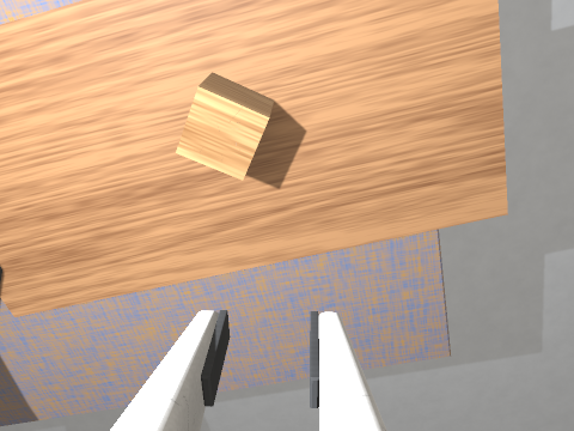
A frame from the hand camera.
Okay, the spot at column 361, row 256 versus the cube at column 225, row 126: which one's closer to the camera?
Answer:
the cube at column 225, row 126
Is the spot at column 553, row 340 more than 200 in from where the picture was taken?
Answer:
no
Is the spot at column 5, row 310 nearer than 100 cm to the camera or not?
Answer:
yes
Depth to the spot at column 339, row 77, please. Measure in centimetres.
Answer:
35.9 cm
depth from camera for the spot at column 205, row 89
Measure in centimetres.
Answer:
31.5 cm
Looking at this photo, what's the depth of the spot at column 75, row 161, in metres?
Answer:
0.402 m
